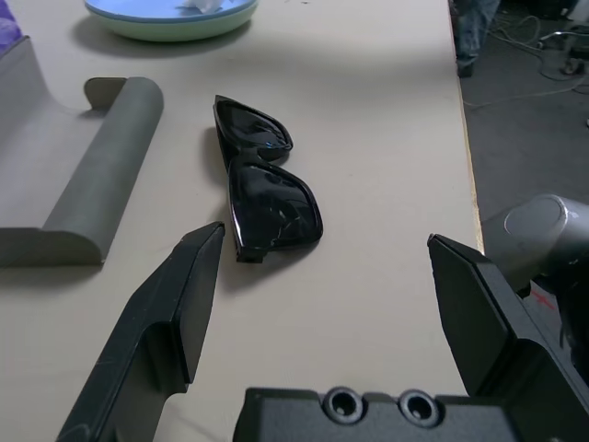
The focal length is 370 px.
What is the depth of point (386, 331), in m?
0.17
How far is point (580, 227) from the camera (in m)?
0.37
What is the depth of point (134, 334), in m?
0.07
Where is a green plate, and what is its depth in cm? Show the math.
Position in the image: (174, 33)
Edges: (100, 21), (248, 21)
Size in pixels = 248 - 100 = 148 px
Physical size: about 15.1 cm
Distance = focal length * physical size / size in pixels = 370 * 15.1 / 148 = 37.8 cm
